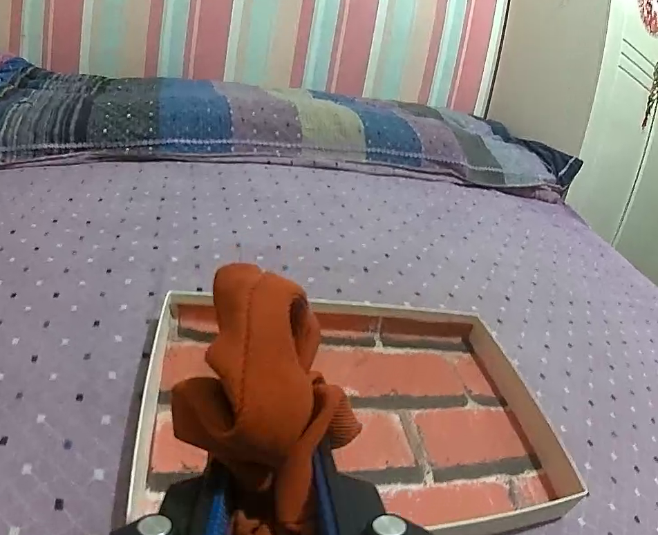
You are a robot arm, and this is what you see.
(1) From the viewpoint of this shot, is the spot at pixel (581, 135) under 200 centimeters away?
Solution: Yes
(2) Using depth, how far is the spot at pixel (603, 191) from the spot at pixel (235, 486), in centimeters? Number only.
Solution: 167
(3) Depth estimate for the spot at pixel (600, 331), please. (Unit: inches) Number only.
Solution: 23
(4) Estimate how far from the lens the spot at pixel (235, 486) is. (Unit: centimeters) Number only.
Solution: 9
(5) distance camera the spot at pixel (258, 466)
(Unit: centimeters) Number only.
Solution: 8
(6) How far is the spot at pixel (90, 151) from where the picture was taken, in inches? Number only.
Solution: 31
